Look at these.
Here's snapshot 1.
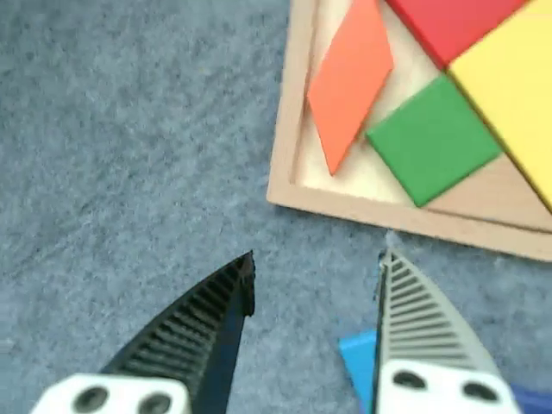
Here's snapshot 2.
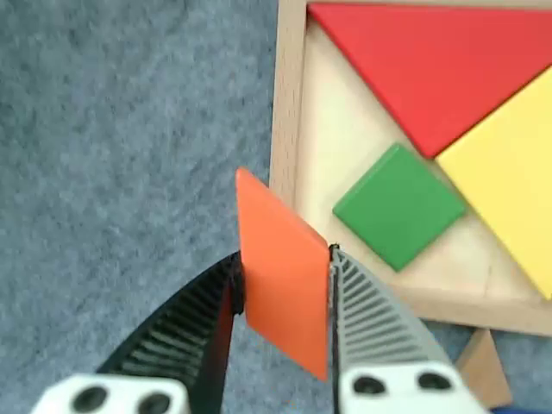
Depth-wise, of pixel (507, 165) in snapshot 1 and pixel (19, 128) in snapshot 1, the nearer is pixel (507, 165) in snapshot 1.
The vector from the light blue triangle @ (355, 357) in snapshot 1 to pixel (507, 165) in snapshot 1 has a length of 4 in.
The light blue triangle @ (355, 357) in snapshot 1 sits 6 in from the camera.
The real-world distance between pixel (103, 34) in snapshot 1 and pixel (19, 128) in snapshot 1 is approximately 3 in.
